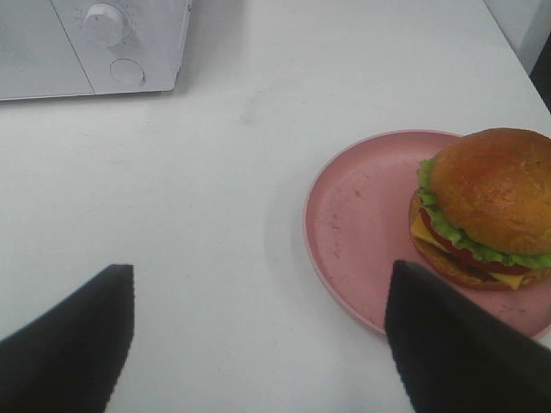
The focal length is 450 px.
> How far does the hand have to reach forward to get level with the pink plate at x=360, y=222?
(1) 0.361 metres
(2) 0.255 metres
(2) 0.255 metres
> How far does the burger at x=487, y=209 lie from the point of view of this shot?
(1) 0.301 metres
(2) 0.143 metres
(1) 0.301 metres
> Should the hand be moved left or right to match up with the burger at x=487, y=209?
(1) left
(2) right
(2) right
